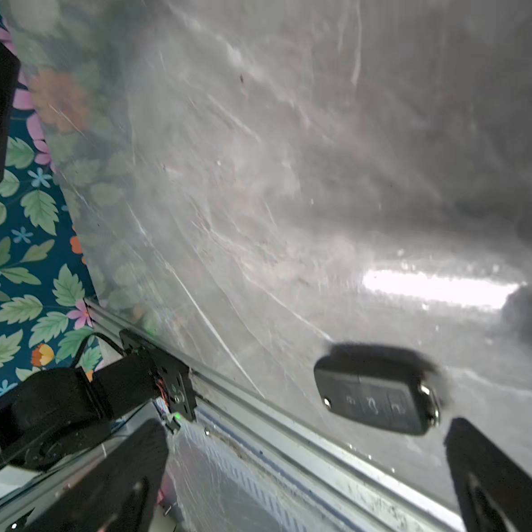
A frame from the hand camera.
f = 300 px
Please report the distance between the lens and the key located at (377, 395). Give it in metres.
0.149 m, roughly.
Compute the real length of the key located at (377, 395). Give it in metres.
Somewhere around 0.068 m.
